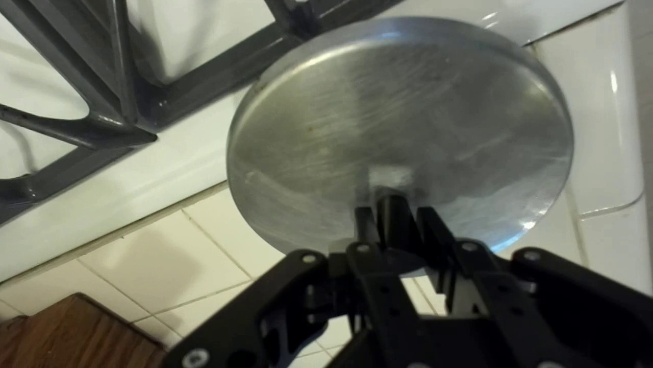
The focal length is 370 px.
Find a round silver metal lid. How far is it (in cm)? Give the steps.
Position in the image: (409, 105)
Edge pixels: (229, 137), (572, 132)
Size in pixels = √((572 − 229)² + (137 − 132)²) = 343 px
Physical size ≈ 13.3 cm
Depth = focal length × physical size ÷ size in pixels = 370 × 13.3 ÷ 343 = 14.3 cm
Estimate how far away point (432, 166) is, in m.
0.155
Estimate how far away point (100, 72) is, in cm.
20.2
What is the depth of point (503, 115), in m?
0.139
